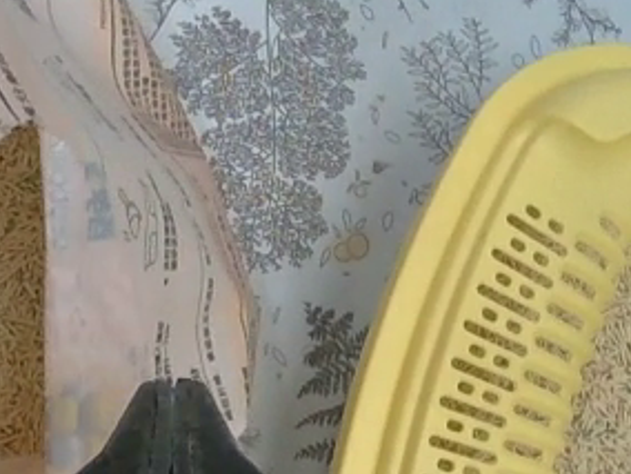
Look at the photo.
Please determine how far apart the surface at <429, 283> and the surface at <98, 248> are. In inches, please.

About 5.4 in.

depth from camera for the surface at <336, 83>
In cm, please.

Somewhere near 40.5 cm.

